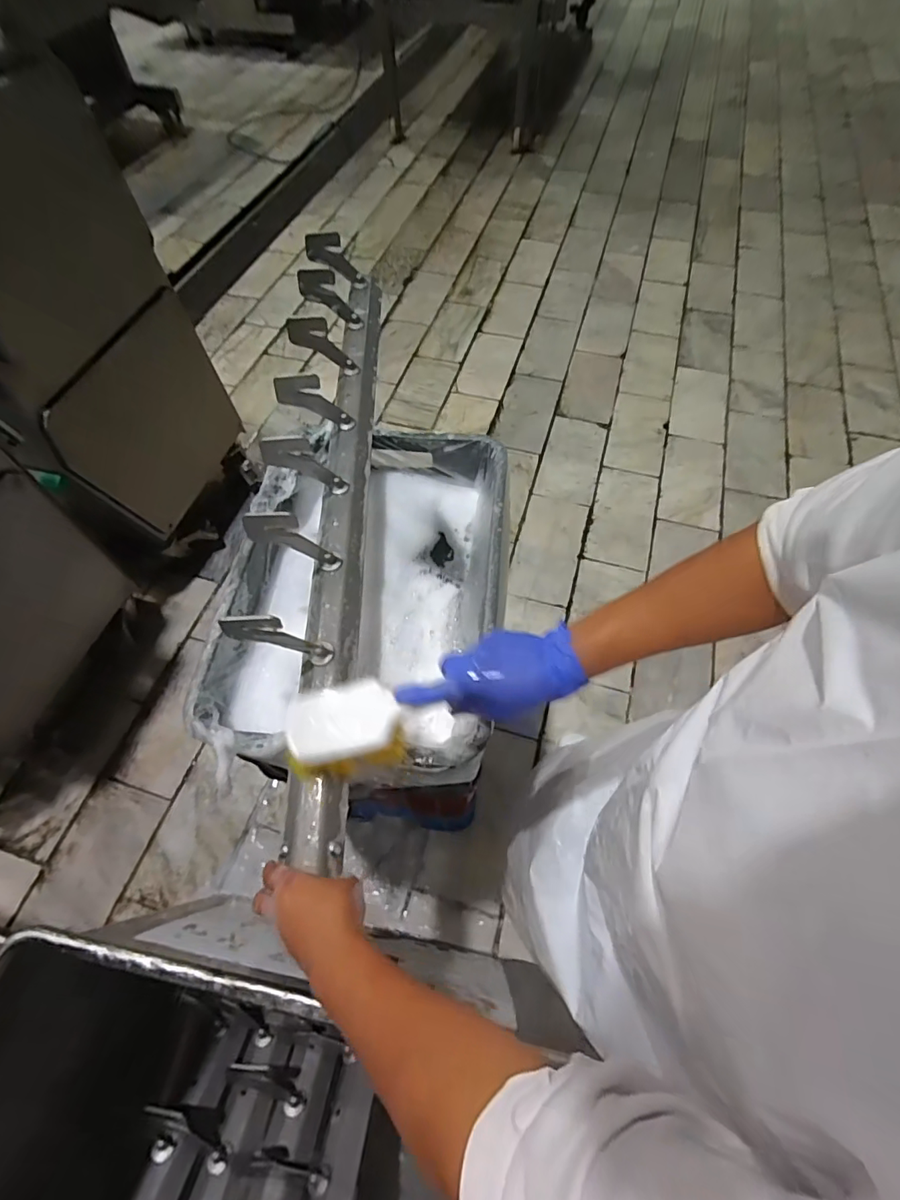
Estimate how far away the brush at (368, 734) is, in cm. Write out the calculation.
Edges: (285, 741), (449, 704)
Actual span parallel to the image plane ≈ 17.2 cm
Apparent span = √((449 − 285)² + (741 − 704)²) = 168 px
Focal length ≈ 500 px
Depth = focal length × actual span / apparent span = 500 × 17.2 / 168 = 51.2 cm
